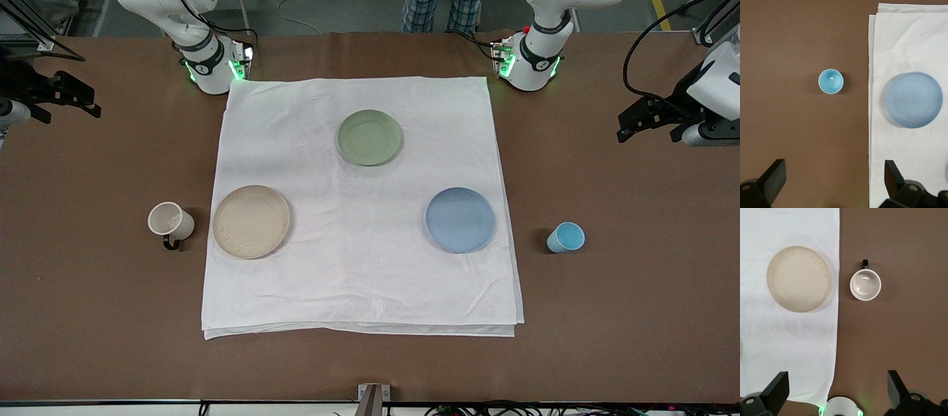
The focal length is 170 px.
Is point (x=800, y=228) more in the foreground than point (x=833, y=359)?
Yes

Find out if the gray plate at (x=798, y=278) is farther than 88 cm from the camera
No

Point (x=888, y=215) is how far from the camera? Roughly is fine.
Approx. 54 cm

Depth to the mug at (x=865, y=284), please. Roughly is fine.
Approx. 58 cm

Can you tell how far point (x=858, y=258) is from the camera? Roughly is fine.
Approx. 57 cm

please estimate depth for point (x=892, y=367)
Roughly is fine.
Approx. 65 cm

